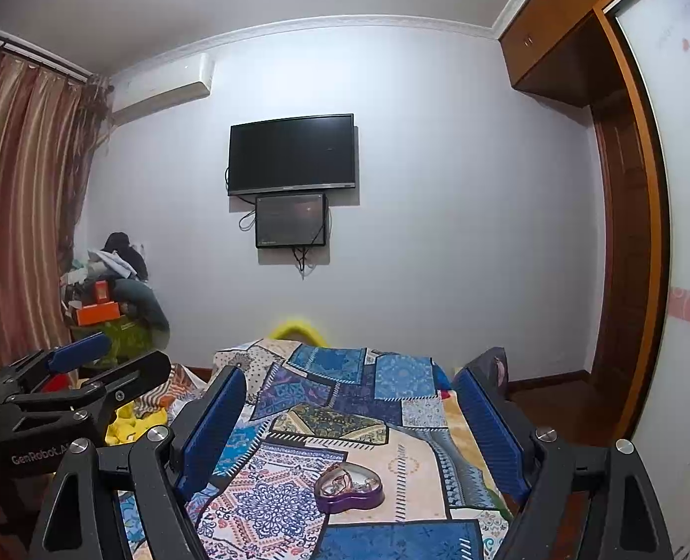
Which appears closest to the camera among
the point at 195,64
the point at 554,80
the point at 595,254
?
the point at 554,80

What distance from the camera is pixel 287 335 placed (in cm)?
176.6

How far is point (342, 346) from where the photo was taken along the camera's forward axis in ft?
5.764

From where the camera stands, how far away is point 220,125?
5.419 ft

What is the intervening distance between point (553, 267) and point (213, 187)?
7.203 feet

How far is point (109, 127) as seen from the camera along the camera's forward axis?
167.5cm

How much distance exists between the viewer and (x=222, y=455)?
0.467 meters

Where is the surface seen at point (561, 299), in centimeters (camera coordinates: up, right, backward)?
(-11.6, 143.8, -166.5)

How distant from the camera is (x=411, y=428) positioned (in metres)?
0.726

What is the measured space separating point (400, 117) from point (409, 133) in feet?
0.365

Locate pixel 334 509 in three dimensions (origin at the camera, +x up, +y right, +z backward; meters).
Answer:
(-0.327, -0.016, -0.348)

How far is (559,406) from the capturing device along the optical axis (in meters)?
1.481

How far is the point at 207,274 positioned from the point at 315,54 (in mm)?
1567

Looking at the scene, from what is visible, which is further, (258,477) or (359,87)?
(359,87)

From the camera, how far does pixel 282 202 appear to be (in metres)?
1.610

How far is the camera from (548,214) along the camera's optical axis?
5.282 ft

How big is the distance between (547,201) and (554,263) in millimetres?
404

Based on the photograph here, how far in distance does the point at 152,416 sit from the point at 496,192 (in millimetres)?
1955

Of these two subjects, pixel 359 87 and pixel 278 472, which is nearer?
pixel 278 472

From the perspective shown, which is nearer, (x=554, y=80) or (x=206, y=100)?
(x=554, y=80)

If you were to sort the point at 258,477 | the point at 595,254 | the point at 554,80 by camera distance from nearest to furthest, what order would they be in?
the point at 258,477, the point at 554,80, the point at 595,254

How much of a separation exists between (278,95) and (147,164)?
39.92 inches

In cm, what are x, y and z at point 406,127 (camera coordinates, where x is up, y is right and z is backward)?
(88.9, 35.1, -160.5)
